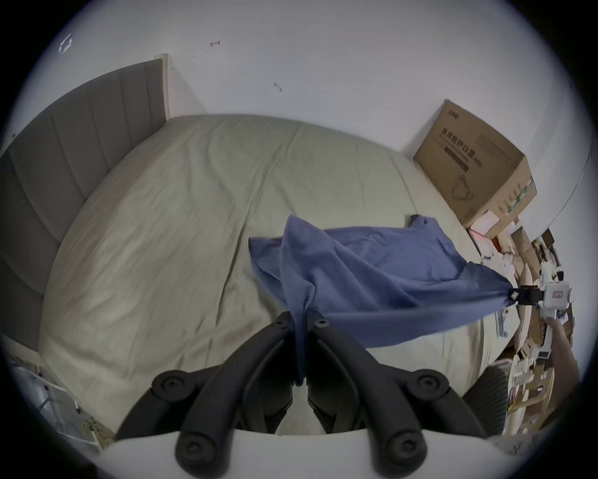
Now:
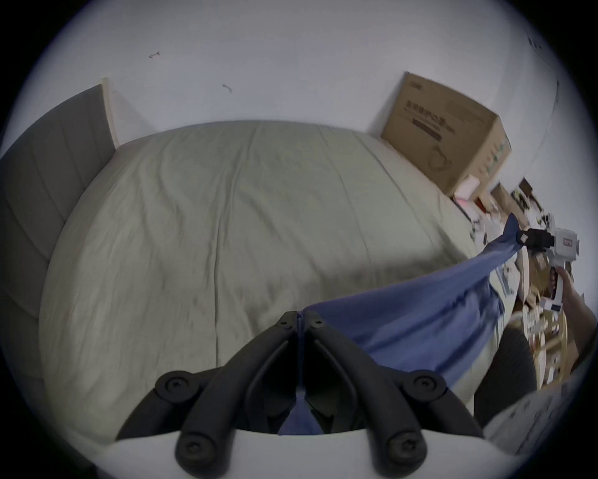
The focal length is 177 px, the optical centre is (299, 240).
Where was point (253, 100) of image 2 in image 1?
[299, 103]
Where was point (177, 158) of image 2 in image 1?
[224, 141]
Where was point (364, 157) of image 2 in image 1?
[391, 174]
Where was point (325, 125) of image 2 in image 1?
[362, 138]
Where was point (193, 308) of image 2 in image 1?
[216, 259]
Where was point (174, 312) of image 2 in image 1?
[199, 259]
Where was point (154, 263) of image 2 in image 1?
[191, 220]
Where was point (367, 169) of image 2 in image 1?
[391, 185]
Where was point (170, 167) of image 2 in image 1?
[217, 148]
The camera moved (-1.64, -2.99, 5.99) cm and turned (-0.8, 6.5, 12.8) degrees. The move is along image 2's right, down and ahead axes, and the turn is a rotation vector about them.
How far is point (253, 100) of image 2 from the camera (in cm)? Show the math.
Same point in image 1: (299, 103)
Lens distortion: too large to triangulate
Depth by eye ≈ 62.9 cm
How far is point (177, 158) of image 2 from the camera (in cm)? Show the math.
Same point in image 1: (224, 141)
Lens distortion: too large to triangulate
Depth by eye ≈ 41.6 cm
